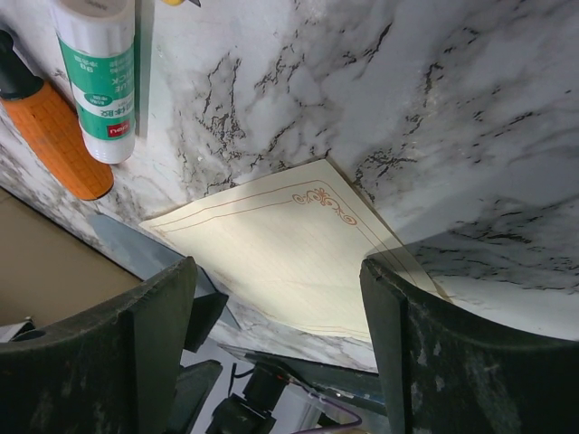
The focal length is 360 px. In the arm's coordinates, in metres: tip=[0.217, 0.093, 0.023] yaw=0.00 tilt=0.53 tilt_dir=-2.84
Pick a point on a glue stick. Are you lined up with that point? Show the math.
Glue stick: at (95, 29)
Spot straight below the gripper: (299, 231)
Gap right in the picture ≈ -0.048 m
Gap up in the picture ≈ 0.089 m
Picture right, in the arm's axes = (cos(yaw), sin(yaw)) = (cos(0.00), sin(0.00)) = (1.000, 0.000)
Picture up, in the arm's axes = (-sin(yaw), cos(yaw)) = (0.000, 1.000)
Move = gap right * picture right + gap up * picture up = -0.048 * (1.000, 0.000) + 0.089 * (0.000, 1.000) = (-0.048, 0.089) m
New position = tip + move = (0.217, 0.093) + (-0.048, 0.089) = (0.169, 0.182) m
Distance to move = sqrt((-0.048)^2 + 0.089^2) = 0.101 m
Lined up (within 0.02 m)? 0.101 >= 0.02, so no
